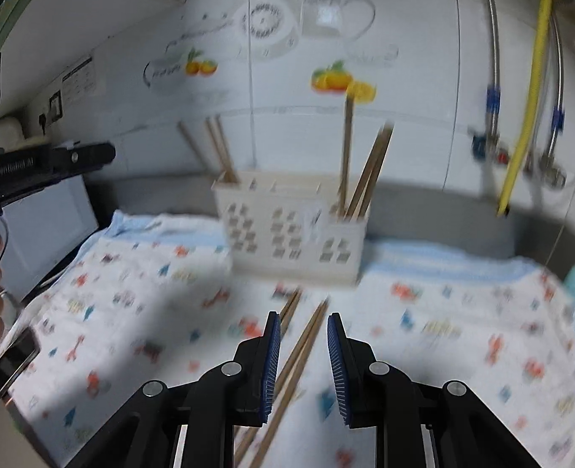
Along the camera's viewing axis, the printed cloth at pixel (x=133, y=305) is 33.1 centimetres out.
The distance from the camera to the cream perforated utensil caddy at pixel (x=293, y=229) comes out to 31.5 centimetres.
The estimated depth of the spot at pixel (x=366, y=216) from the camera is 30.2 centimetres.
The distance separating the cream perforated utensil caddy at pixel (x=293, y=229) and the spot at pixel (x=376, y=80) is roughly 26.1 centimetres.
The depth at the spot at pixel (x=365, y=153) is 39.4 centimetres.
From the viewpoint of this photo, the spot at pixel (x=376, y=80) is 32.8 centimetres away.
